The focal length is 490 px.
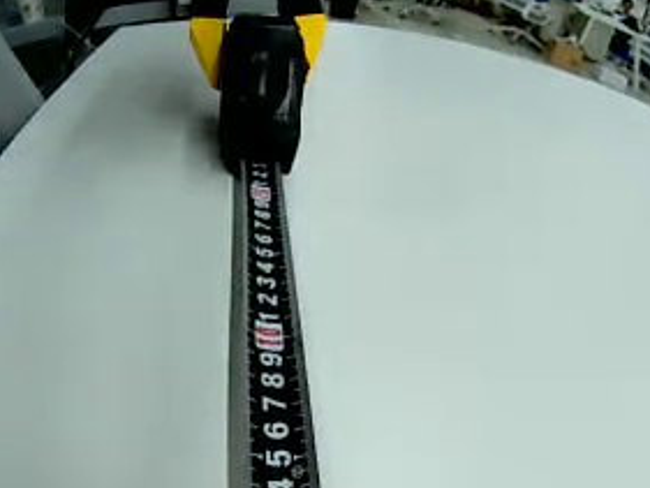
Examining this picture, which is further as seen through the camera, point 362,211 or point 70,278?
point 362,211

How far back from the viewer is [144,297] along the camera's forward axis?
198 millimetres

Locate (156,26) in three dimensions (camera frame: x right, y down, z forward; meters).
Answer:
(-0.202, -0.289, 0.556)

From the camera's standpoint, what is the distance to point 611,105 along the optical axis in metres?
0.58

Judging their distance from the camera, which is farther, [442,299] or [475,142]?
[475,142]

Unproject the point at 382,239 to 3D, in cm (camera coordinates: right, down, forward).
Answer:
(2.9, -0.3, 24.6)

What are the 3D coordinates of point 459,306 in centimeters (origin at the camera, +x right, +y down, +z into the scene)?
(6.2, 2.7, 21.9)

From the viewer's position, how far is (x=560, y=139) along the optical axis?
0.41 m

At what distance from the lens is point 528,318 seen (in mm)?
222

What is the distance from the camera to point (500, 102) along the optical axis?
0.45 meters

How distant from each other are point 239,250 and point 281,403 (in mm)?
85

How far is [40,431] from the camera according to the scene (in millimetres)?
144

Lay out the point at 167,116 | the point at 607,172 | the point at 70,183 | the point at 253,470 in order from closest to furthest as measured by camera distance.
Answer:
the point at 253,470
the point at 70,183
the point at 167,116
the point at 607,172

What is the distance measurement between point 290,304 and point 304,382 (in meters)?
0.04

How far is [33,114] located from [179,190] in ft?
0.74

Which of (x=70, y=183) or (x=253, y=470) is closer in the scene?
(x=253, y=470)

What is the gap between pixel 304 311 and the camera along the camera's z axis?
202 millimetres

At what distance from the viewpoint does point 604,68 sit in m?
4.03

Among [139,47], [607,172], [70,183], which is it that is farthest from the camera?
[139,47]

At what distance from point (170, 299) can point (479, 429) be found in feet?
0.45

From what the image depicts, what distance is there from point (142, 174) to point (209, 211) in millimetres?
56

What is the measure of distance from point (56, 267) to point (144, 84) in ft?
0.76

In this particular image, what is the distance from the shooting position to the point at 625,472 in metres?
0.16
